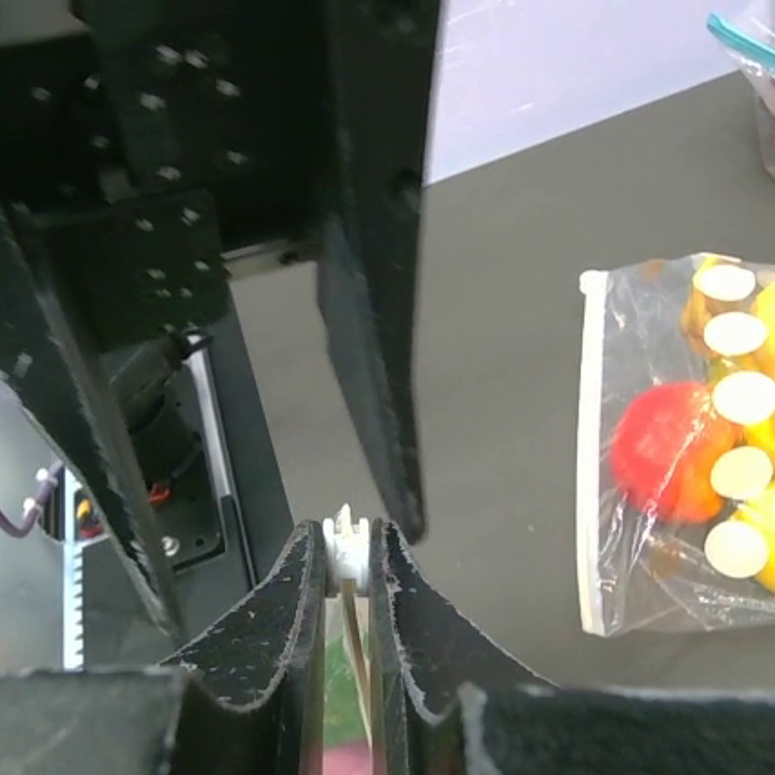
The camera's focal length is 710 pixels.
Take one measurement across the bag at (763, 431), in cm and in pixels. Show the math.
Actual size ≈ 19.8 cm
Edge pixels: (763, 265), (763, 623)
Size in the image = 623 - 265 = 358 px
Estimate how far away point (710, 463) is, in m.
0.362
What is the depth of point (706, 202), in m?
0.601
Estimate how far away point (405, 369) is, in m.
0.155
